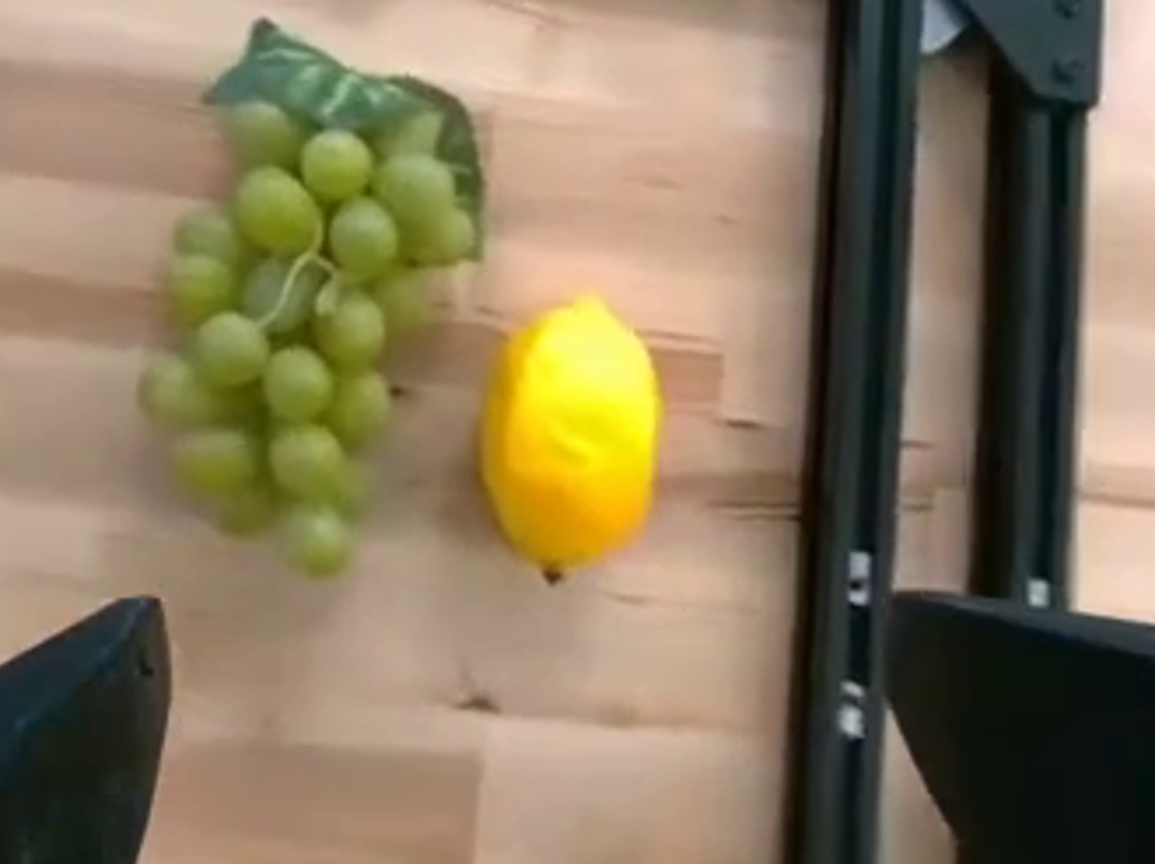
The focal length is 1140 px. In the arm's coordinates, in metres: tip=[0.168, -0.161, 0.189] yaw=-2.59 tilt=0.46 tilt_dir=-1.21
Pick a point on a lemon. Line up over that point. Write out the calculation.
Lemon: at (572, 435)
Where the gripper would land: (397, 581)
Offset right in the image ≈ 0.040 m
Offset up in the image ≈ 0.038 m
Image right, in the arm's axes = (cos(yaw), sin(yaw)) = (cos(-2.59), sin(-2.59)) = (-0.852, -0.524)
Image up, in the arm's axes = (-sin(yaw), cos(yaw)) = (0.524, -0.852)
Move = offset right × image right + offset up × image up = 0.040 × (-0.852, -0.524) + 0.038 × (0.524, -0.852) = (-0.014, -0.053) m
New position = tip + move = (0.168, -0.161) + (-0.014, -0.053) = (0.154, -0.214) m
Distance to move = √((-0.014)² + (-0.053)²) = 0.055 m
Lined up before moving (within 0.02 m)? 0.055 ≥ 0.02, so no
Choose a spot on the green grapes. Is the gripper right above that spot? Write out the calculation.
Green grapes: at (302, 323)
Where the gripper would land: (397, 581)
Offset right in the image ≈ -0.027 m
Offset up in the image ≈ 0.063 m
Image right, in the arm's axes = (cos(yaw), sin(yaw)) = (cos(-2.59), sin(-2.59)) = (-0.852, -0.524)
Image up, in the arm's axes = (-sin(yaw), cos(yaw)) = (0.524, -0.852)
Move = offset right × image right + offset up × image up = -0.027 × (-0.852, -0.524) + 0.063 × (0.524, -0.852) = (0.056, -0.040) m
New position = tip + move = (0.168, -0.161) + (0.056, -0.040) = (0.224, -0.201) m
Distance to move = √(0.056² + (-0.040)²) = 0.069 m
Lined up (within 0.02 m)? 0.069 ≥ 0.02, so no
